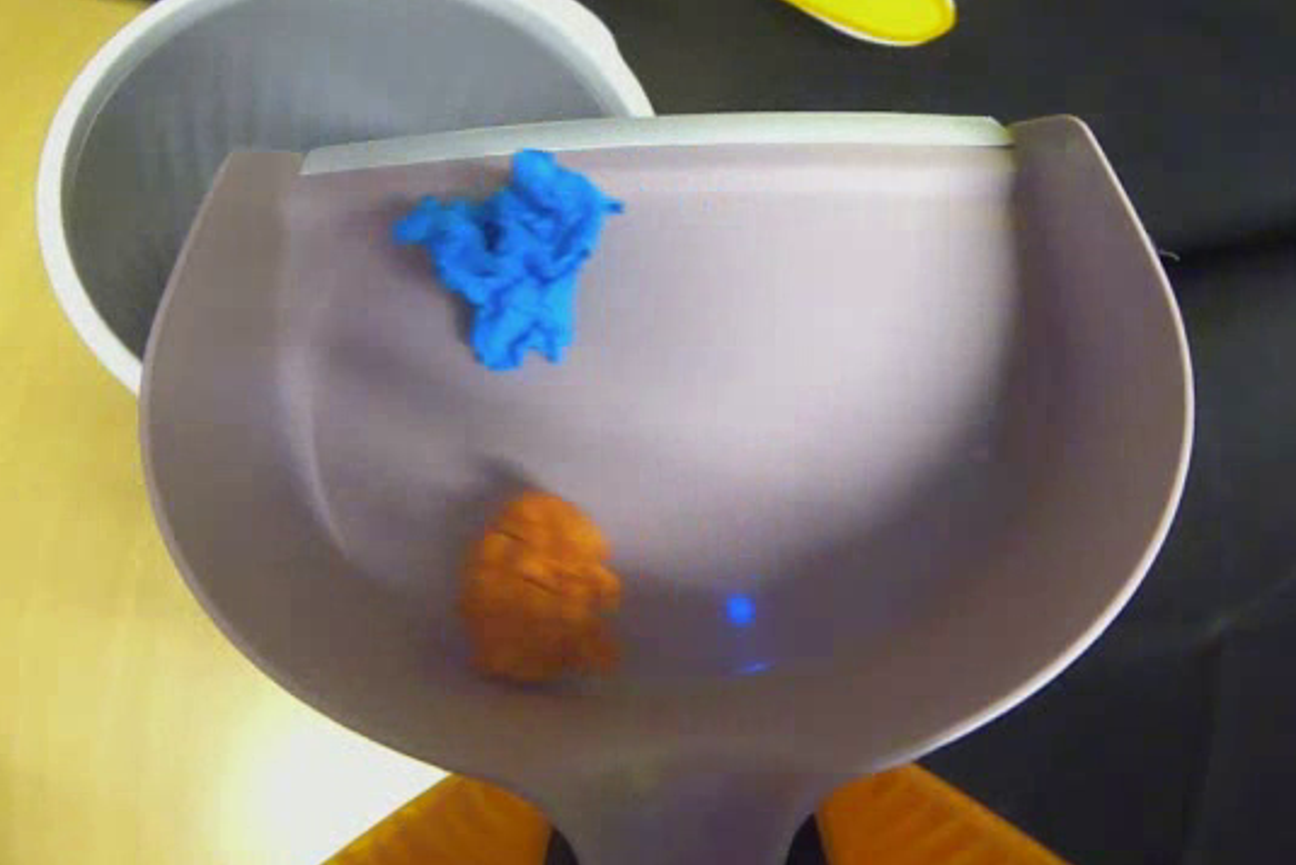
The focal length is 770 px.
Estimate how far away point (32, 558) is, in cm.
33.8
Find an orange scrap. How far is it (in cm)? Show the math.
Position in the image: (541, 587)
Edge pixels: (461, 587), (621, 587)
Size in the image = 621 - 461 = 160 px
Physical size ≈ 3.3 cm
Distance = focal length · physical size / size in the image = 770 · 3.3 / 160 = 15.9 cm
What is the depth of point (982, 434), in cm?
16.4
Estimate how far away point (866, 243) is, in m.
0.169
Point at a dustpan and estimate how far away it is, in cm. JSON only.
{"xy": [679, 463], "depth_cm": 16.3}
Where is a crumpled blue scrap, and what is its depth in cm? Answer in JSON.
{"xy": [512, 250], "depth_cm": 16.3}
